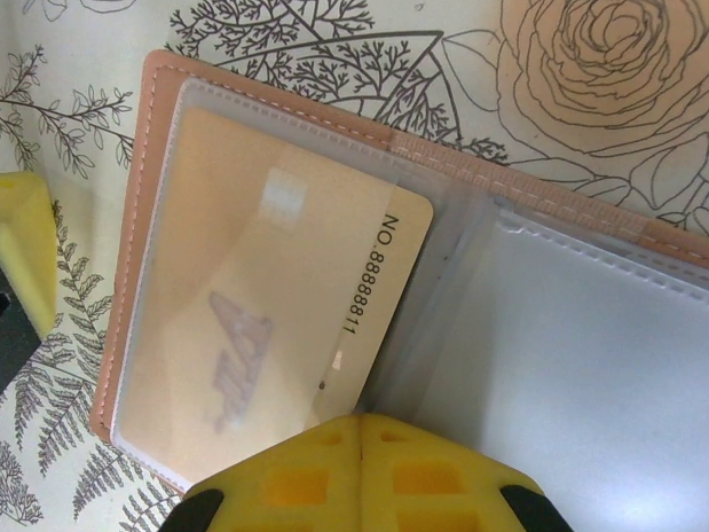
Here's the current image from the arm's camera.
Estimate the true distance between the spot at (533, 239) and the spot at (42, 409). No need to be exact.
16 cm.

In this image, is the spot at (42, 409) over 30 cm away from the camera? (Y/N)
N.

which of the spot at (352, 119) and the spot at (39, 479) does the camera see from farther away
The spot at (39, 479).

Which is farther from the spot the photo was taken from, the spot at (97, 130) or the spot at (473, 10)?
The spot at (97, 130).

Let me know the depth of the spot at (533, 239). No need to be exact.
8 cm.

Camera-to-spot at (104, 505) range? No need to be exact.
14 cm.

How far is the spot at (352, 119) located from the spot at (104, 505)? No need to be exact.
14 cm.

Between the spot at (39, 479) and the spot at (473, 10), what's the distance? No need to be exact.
19 cm.

